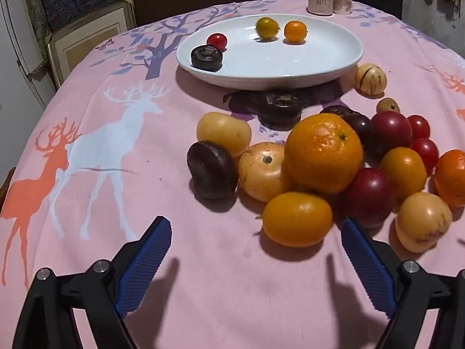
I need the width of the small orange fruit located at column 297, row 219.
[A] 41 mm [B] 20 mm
A

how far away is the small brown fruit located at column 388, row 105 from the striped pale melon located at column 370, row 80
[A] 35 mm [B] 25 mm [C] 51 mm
C

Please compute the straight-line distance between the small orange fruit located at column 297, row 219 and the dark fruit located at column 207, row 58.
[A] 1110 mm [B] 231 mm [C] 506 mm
B

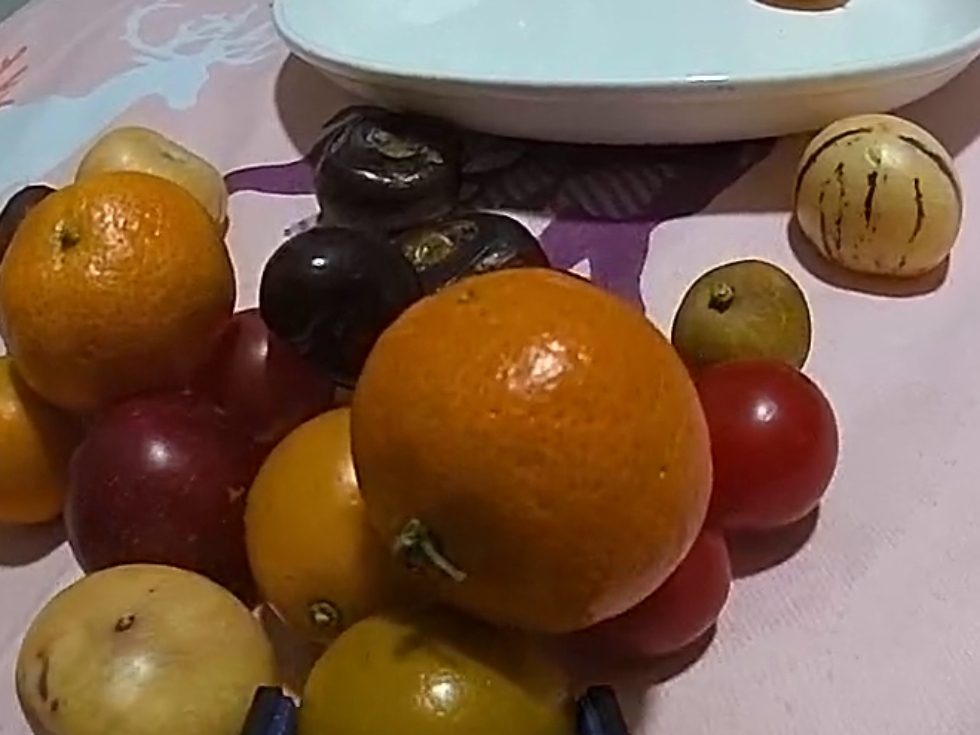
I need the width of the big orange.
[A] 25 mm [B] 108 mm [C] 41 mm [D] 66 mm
C

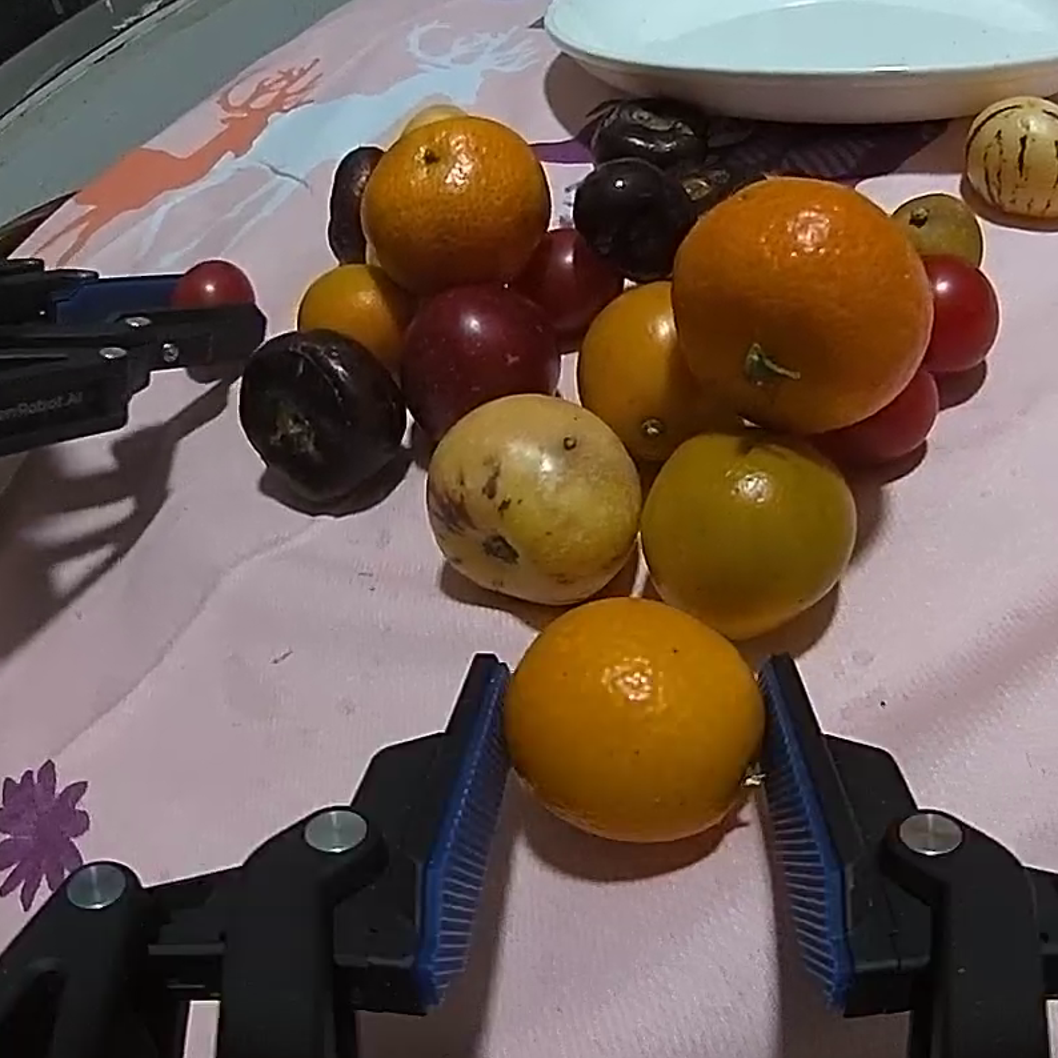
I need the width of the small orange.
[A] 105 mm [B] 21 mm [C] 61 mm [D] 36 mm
D

